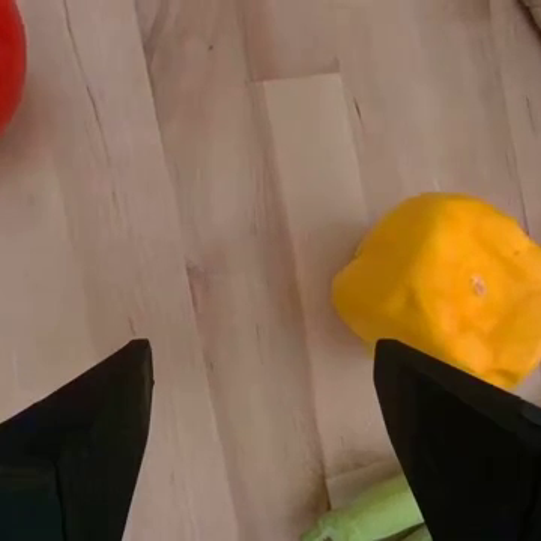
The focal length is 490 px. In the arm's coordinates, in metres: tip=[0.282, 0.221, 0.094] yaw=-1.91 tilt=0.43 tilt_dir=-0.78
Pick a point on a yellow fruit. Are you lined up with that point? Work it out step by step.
Yellow fruit: pixel (450, 286)
Spot straight below the gripper: (203, 322)
Offset right in the picture ~ 0.074 m
Offset up in the picture ~ 0.016 m
Picture right, in the arm's axes = (cos(yaw), sin(yaw)) = (cos(-1.91), sin(-1.91)) = (-0.333, -0.943)
Picture up, in the arm's axes = (-sin(yaw), cos(yaw)) = (0.943, -0.333)
Move = offset right * picture right + offset up * picture up = 0.074 * (-0.333, -0.943) + 0.016 * (0.943, -0.333) = (-0.010, -0.075) m
Target = tip + move = (0.282, 0.221) + (-0.010, -0.075) = (0.272, 0.146) m
Length of the move = sqrt((-0.010)**2 + (-0.075)**2) = 0.076 m
Lined up (within 0.02 m)? 0.076 >= 0.02, so no
